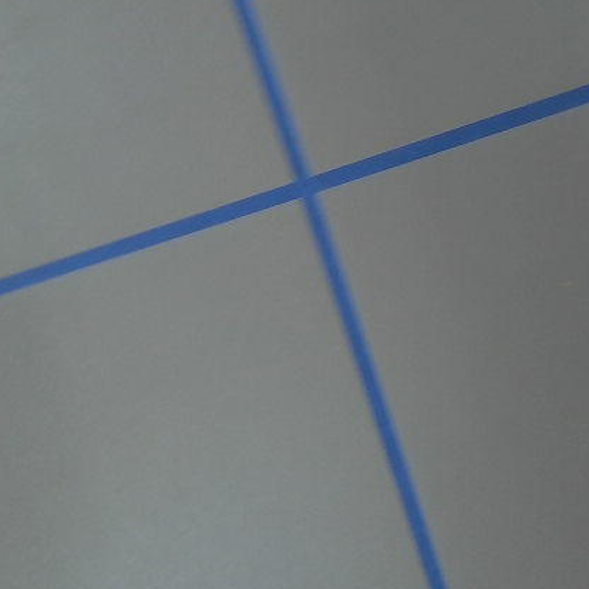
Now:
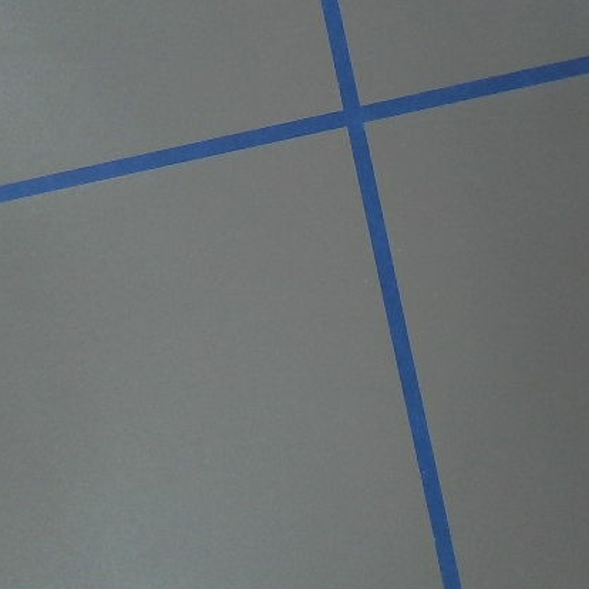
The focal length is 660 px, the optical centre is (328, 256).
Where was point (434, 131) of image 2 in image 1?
[388, 193]
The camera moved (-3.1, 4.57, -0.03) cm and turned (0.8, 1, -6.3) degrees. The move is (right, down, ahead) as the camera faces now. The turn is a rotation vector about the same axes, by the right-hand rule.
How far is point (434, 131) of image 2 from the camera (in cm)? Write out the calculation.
Match in image 1: (388, 193)
Lens distortion: small
Corrected for the turn = (388, 193) rotated by (-0.8, -1, 6.3) degrees = (382, 209)
Shift in y = 209 - 131 = 78 px
Pixels from centre = 209 - 256 = -47 px
Depth = (focal length * move down - pixels from centre * move ahead) / shift = (660 * 4.57 - (-47) * (-0.03)) / 78 = (3016.2 - 1.41) / 78 = 3014.79 / 78 = 38.7 cm
